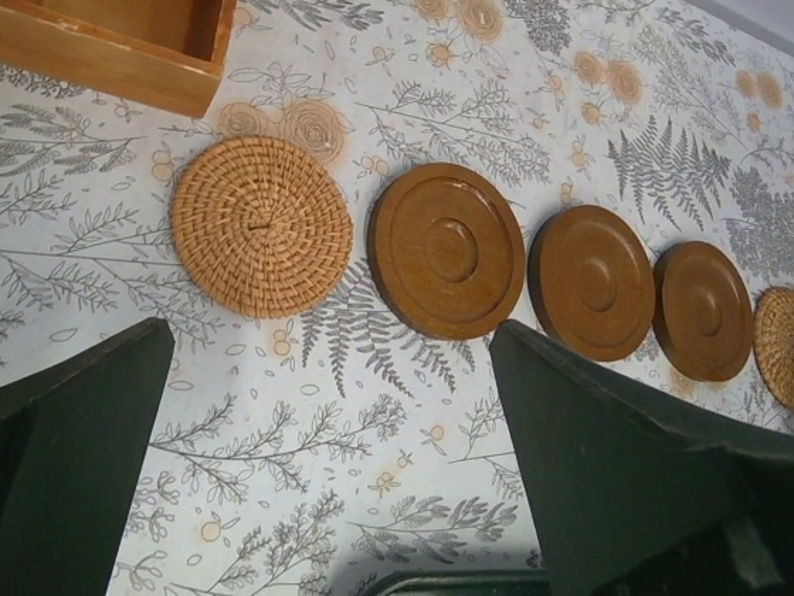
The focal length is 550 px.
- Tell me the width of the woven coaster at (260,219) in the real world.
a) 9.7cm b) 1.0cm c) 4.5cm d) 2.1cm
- a)
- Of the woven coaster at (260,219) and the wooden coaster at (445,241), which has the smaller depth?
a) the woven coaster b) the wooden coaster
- a)
